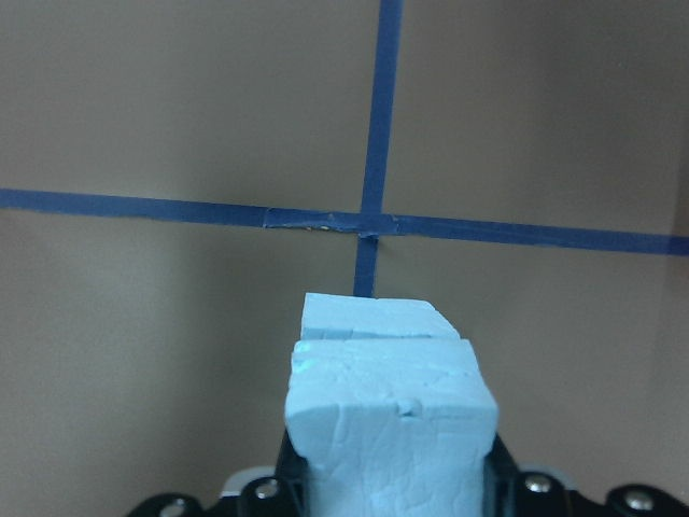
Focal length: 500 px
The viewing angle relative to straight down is 8 deg.
